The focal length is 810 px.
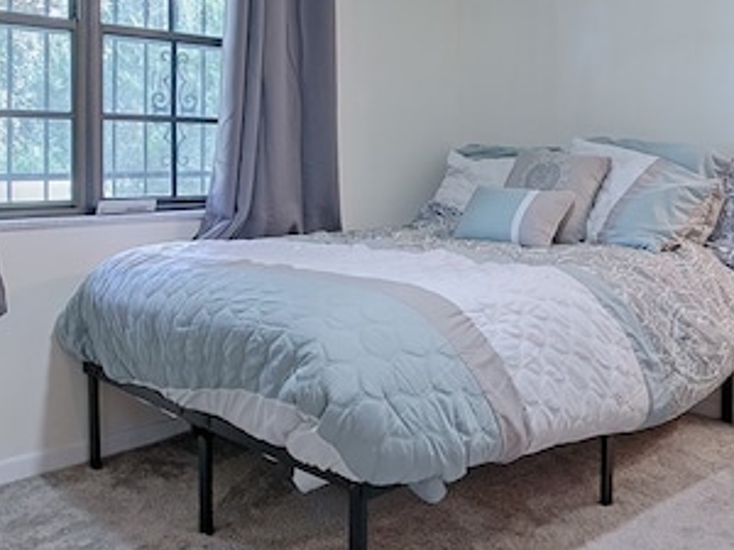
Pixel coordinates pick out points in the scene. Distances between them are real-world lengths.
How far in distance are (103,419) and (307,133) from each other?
1309 mm

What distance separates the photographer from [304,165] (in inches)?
131

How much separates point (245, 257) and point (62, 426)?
957 millimetres

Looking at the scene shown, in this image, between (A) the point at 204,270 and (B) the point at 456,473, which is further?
(A) the point at 204,270

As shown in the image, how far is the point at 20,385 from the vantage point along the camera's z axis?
9.07ft

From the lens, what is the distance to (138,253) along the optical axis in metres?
2.68

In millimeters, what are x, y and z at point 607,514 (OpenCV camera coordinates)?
(697, 681, 2336)

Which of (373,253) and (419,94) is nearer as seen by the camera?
(373,253)

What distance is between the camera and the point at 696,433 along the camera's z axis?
3.03 metres

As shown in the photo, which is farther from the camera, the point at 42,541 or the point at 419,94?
the point at 419,94

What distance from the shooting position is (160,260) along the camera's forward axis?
2.51 m

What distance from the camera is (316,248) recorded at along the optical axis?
2666 mm

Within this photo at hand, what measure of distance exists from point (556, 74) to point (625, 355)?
187 centimetres

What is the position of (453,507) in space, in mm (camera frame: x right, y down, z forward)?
(259, 664, 2397)

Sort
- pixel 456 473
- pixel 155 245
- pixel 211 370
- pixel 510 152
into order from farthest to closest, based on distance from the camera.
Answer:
pixel 510 152
pixel 155 245
pixel 211 370
pixel 456 473

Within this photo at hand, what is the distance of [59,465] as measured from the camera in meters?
2.87

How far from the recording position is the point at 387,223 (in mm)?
3801

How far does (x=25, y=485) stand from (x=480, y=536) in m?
1.46

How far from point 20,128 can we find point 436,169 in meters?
1.92

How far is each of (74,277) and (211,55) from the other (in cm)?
104

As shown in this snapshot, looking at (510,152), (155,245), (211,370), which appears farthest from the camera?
(510,152)

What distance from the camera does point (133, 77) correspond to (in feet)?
9.92

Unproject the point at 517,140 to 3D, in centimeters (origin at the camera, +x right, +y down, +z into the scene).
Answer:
(73, -65, 379)
